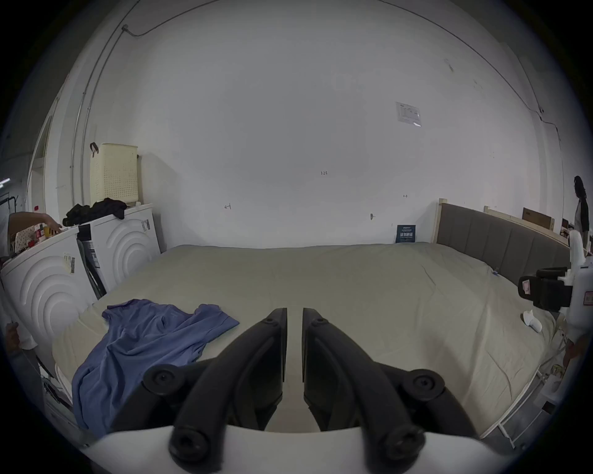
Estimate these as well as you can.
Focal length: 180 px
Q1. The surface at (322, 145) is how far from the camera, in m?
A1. 1.012

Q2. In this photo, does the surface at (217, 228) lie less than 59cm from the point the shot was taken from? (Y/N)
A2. N

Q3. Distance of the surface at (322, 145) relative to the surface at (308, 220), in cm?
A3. 49.8

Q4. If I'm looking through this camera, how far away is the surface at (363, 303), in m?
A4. 0.541

